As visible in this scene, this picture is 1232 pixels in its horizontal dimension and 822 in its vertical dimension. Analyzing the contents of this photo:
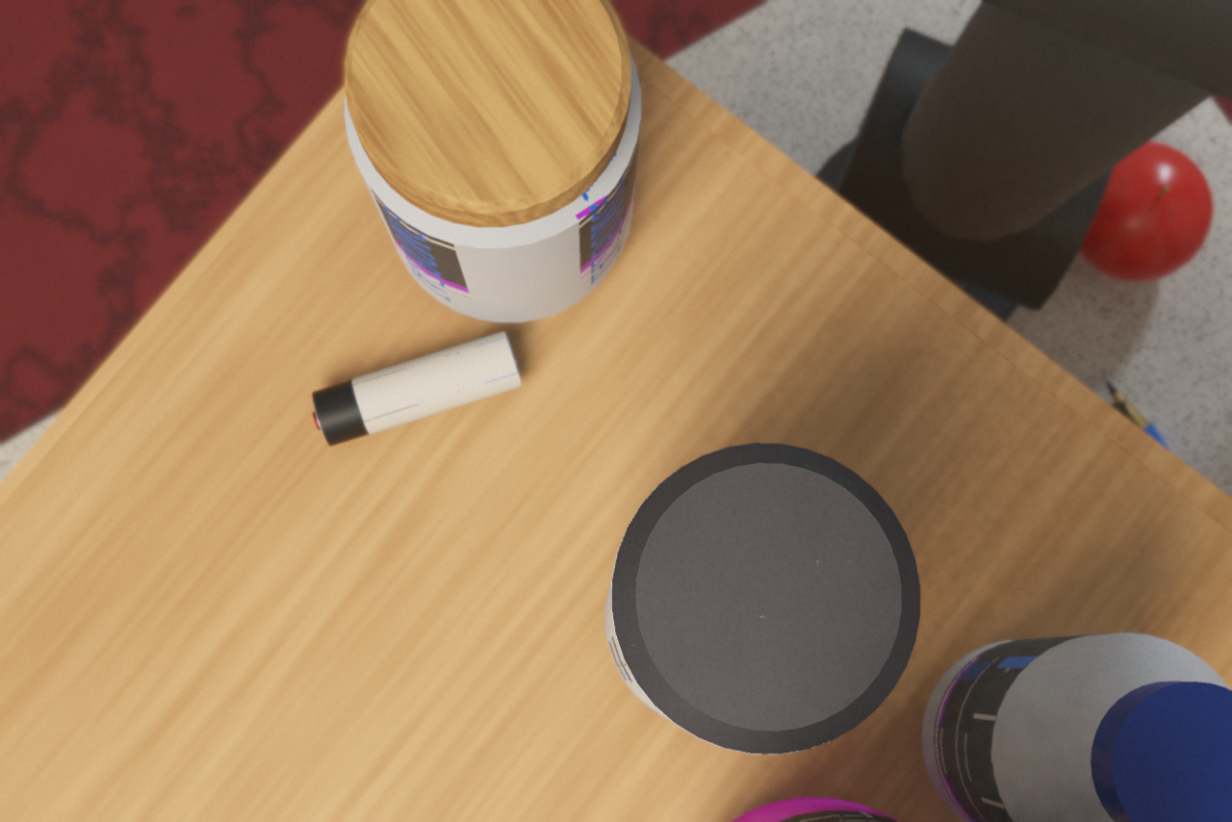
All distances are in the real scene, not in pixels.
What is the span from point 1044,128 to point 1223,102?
135.9 cm

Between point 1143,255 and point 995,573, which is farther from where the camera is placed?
point 1143,255

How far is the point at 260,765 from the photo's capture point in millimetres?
410

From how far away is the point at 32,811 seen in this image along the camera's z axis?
40.7 centimetres

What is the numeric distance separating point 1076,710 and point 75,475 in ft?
0.81

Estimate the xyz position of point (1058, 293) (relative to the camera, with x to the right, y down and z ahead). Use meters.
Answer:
(0.235, -0.063, 0.897)

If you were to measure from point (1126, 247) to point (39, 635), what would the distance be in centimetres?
60.1

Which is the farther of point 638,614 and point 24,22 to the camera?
point 24,22

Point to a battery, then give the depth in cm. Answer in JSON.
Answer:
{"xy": [415, 389], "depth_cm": 41.0}

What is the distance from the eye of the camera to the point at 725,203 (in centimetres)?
43.3

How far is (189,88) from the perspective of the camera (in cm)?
174.7

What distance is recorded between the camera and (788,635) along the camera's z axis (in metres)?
0.28

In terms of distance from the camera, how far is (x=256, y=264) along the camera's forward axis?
0.43 m

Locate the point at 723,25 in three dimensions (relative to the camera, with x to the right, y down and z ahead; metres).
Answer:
(0.112, -0.403, 1.765)

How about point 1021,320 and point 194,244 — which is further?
point 194,244

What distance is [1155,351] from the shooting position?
2.930 feet

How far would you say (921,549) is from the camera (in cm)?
42.0

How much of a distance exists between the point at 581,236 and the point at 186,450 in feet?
0.41
